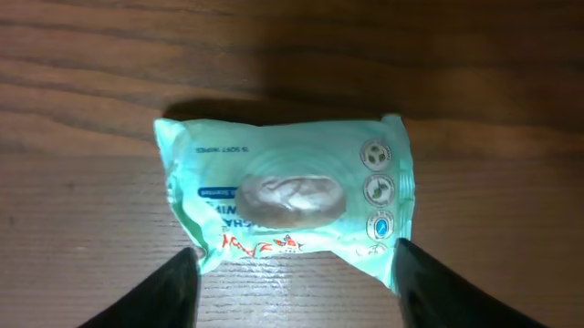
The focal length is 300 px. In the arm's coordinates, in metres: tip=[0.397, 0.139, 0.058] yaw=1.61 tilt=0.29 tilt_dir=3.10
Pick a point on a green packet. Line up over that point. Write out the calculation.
Green packet: at (339, 160)
Going straight down, the gripper lands at: (287, 238)
Offset right in the image ≈ 0.022 m
Offset up in the image ≈ 0.031 m
Image right, in the arm's axes = (cos(yaw), sin(yaw)) = (cos(1.61), sin(1.61)) = (-0.039, 0.999)
Image up, in the arm's axes = (-sin(yaw), cos(yaw)) = (-0.999, -0.039)
Move = offset right × image right + offset up × image up = 0.022 × (-0.039, 0.999) + 0.031 × (-0.999, -0.039) = (-0.032, 0.021) m
Target = tip + move = (0.397, 0.139) + (-0.032, 0.021) = (0.365, 0.160) m
Length of the move = √((-0.032)² + 0.021²) = 0.038 m
Lined up to begin with (within 0.02 m)? 0.038 ≥ 0.02, so no
